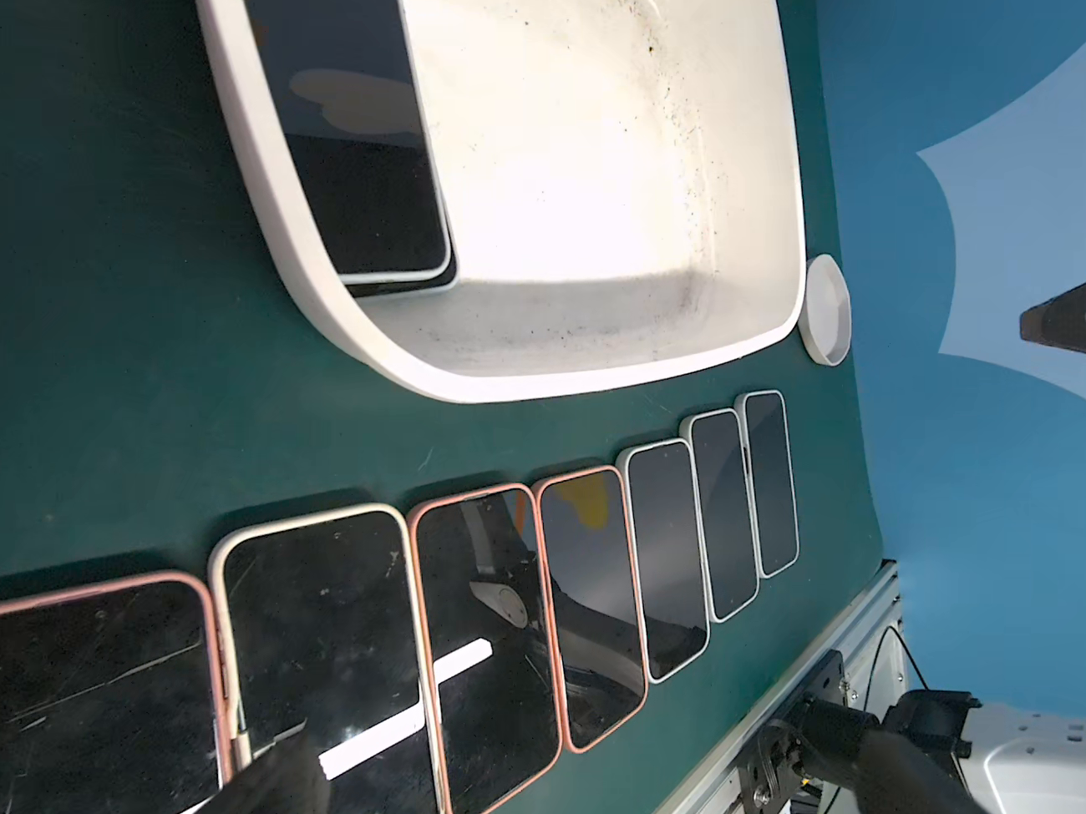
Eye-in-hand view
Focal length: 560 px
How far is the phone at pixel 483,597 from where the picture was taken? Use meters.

0.282m

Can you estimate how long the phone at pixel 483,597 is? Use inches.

5.8in

